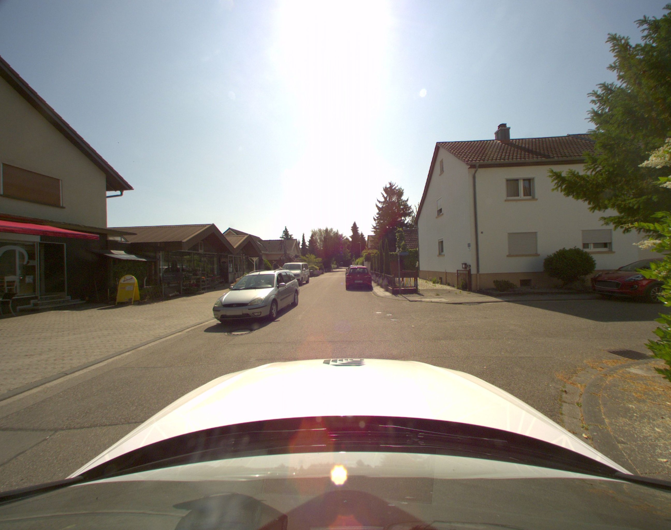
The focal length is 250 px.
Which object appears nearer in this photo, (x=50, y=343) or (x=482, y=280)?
(x=50, y=343)

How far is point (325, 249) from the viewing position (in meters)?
62.6

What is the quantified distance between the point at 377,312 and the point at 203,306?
25.9ft

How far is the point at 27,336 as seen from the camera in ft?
21.4

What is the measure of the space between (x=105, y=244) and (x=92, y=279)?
6.24 feet

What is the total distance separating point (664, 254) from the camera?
82.0 inches

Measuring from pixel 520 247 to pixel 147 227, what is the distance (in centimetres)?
2369

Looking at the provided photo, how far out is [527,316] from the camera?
6.94 m

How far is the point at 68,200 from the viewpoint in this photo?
11.7 metres

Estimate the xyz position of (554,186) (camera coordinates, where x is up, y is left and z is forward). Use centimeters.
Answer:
(114, -322, 378)

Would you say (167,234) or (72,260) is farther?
(167,234)

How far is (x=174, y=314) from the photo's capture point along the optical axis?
938cm

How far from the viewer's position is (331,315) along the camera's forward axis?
799 centimetres

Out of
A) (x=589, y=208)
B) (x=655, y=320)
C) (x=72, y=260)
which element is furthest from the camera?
(x=72, y=260)

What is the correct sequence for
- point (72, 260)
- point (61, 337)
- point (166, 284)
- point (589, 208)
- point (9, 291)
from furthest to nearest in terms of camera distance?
point (166, 284)
point (72, 260)
point (9, 291)
point (61, 337)
point (589, 208)

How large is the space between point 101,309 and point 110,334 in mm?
5414

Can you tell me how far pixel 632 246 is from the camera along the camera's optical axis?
2.29 metres

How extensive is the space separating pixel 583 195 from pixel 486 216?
1050 cm

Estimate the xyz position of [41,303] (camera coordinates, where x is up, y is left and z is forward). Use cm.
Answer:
(-163, 1243, 1045)

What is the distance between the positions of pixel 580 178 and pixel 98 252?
1793cm

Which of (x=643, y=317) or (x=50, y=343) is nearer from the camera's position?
(x=643, y=317)

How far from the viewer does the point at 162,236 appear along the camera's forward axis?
15990 mm

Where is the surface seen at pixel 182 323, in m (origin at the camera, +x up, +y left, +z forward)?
(-1.82, 4.85, 7.72)
